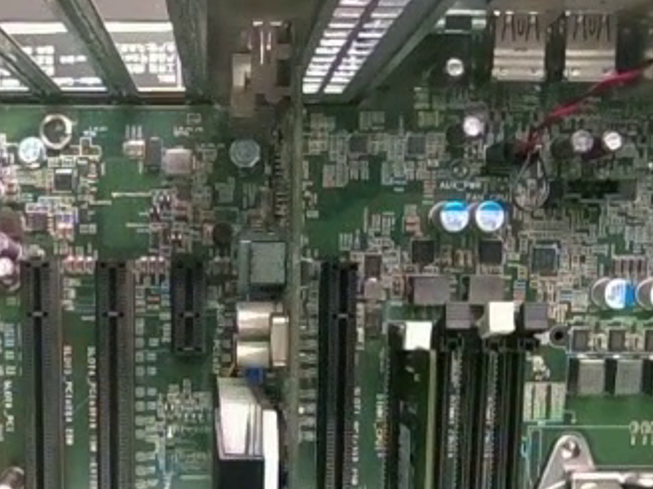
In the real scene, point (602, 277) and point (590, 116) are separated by 1.7 inches, point to point.
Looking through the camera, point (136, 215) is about 8.5 inches away.
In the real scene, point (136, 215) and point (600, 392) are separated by 5.4 inches, point to point.
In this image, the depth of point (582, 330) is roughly 9.0 inches.
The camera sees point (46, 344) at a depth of 8.2 inches.
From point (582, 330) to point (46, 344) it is 5.9 inches.
